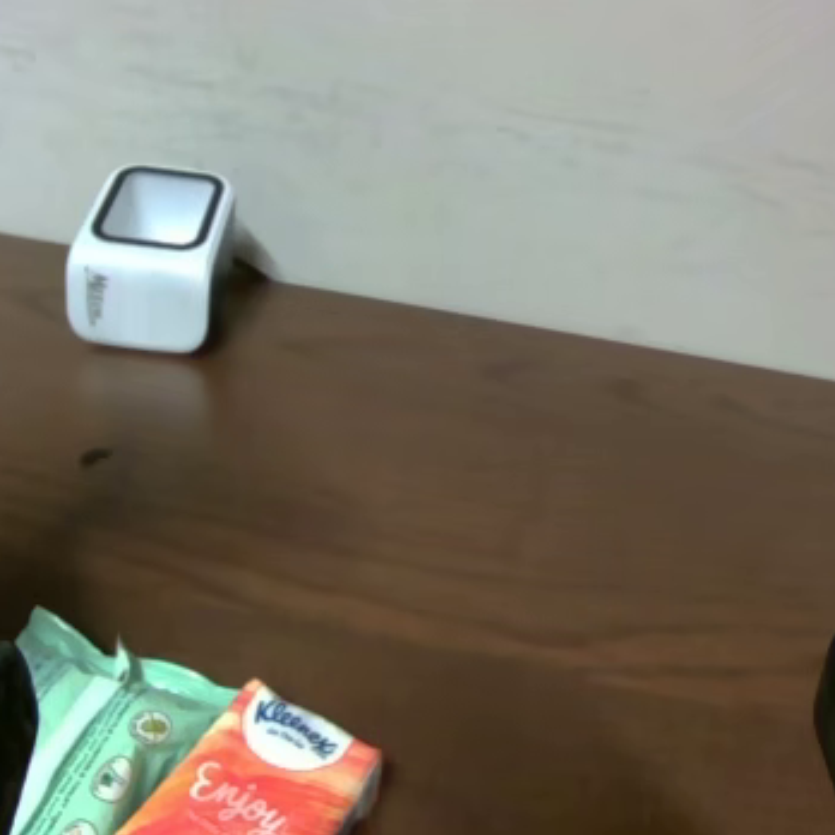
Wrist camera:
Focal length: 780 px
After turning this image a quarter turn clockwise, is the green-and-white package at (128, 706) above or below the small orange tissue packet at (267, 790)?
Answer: above
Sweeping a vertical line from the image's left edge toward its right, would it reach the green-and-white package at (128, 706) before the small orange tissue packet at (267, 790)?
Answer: yes
